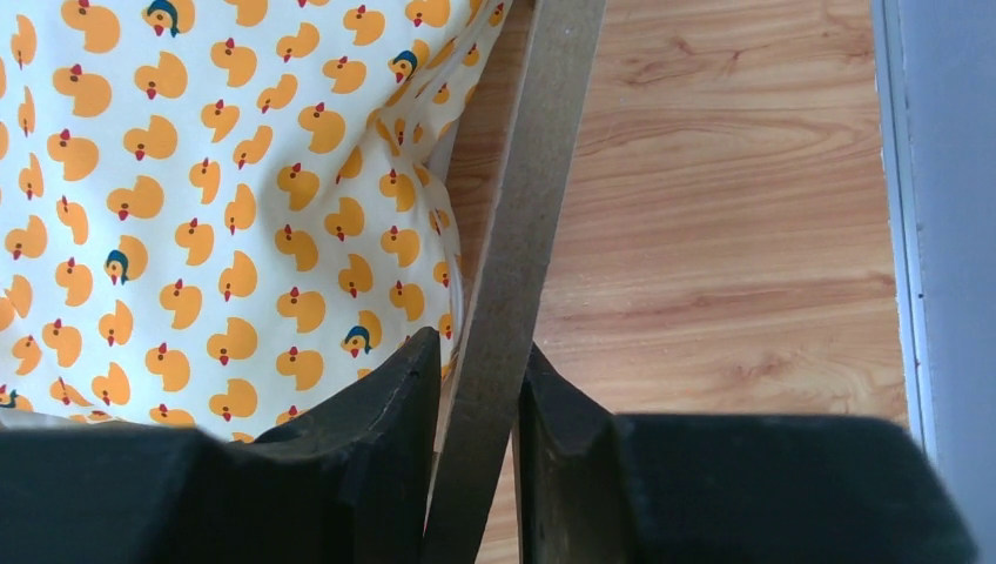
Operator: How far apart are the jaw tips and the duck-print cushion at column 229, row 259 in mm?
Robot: Roughly 90 mm.
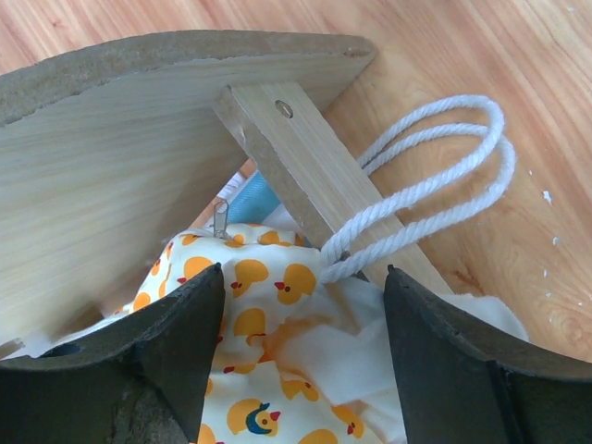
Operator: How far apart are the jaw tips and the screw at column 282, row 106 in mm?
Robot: Roughly 74 mm.
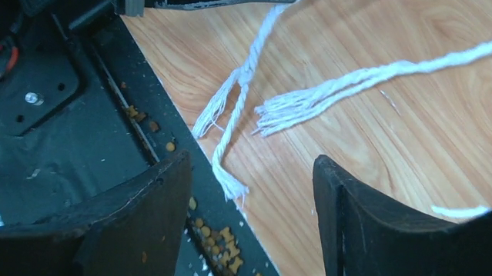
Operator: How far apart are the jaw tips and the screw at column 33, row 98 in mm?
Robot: Roughly 198 mm.
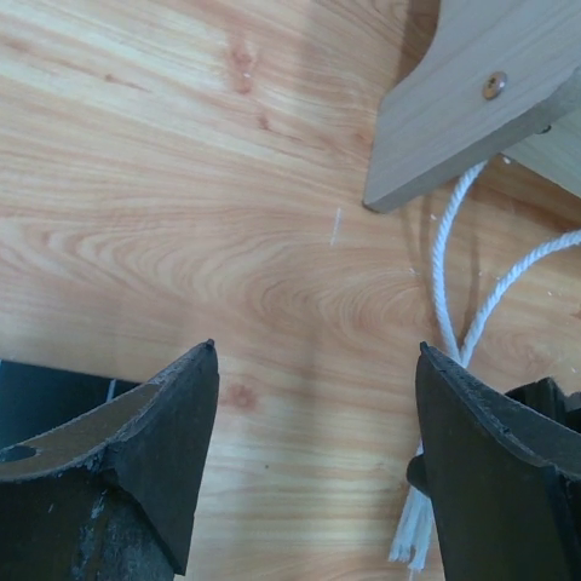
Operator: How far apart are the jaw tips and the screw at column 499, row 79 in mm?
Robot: Roughly 145 mm.
